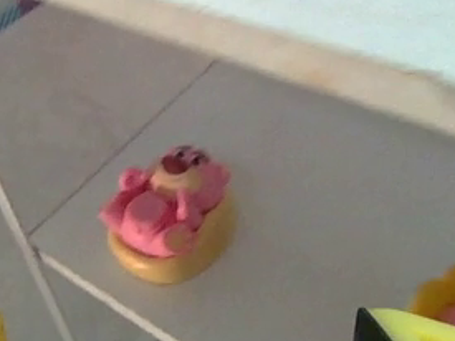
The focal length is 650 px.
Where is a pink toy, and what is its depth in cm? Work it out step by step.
Pixel: (154, 216)
Endpoints: (132, 249), (195, 150)
Size in the image = √((195 − 132)² + (249 − 150)²) = 117 px
Real size ≈ 5.4 cm
Distance from the camera = focal length × real size / size in the image = 650 × 5.4 / 117 = 30.0 cm
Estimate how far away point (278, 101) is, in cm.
37.6
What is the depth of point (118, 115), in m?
0.643
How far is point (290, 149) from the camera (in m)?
0.345
